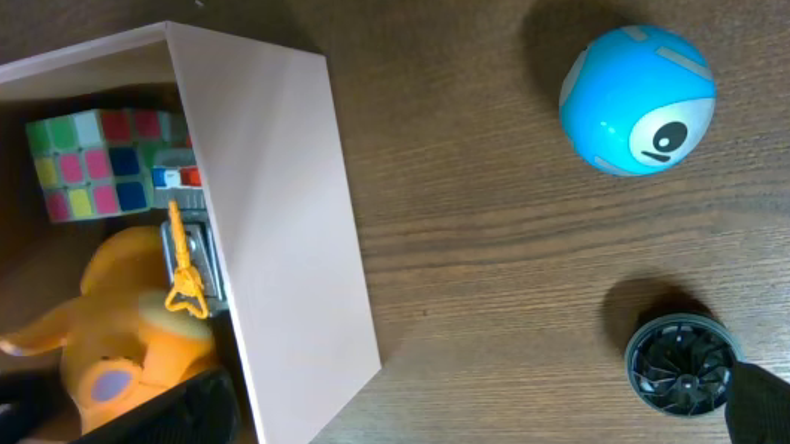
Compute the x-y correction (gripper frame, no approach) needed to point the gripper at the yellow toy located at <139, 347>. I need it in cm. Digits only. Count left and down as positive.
[+15.6, +7.9]
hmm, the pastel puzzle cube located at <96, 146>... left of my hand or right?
left
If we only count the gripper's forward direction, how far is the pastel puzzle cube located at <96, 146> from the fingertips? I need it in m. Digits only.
0.171
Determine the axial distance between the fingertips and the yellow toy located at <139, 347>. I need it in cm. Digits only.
10.7
